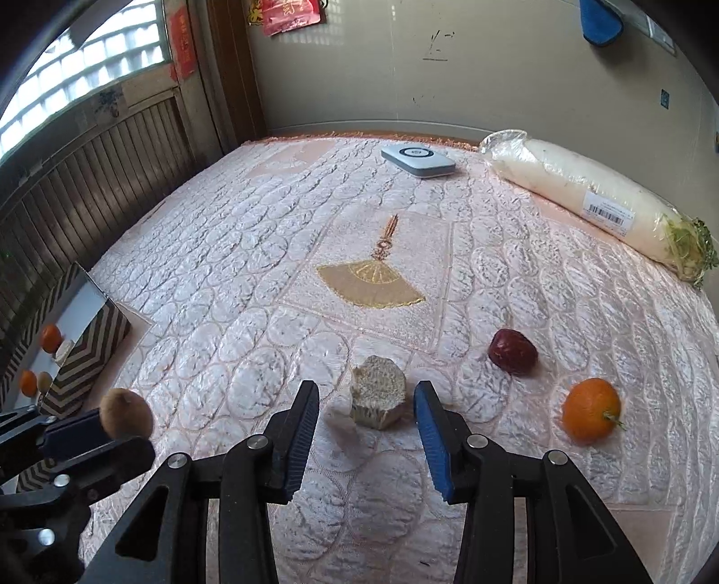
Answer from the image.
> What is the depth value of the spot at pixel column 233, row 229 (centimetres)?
24.4cm or so.
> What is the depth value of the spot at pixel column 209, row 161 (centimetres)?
53.0cm or so.
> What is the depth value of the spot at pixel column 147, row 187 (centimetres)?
40.4cm or so.
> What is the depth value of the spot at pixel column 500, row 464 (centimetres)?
6.4cm or so.
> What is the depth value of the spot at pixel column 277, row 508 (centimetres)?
9.9cm or so.
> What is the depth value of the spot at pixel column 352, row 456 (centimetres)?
11.4cm or so.
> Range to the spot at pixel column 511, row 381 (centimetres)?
Its depth is about 12.8cm.
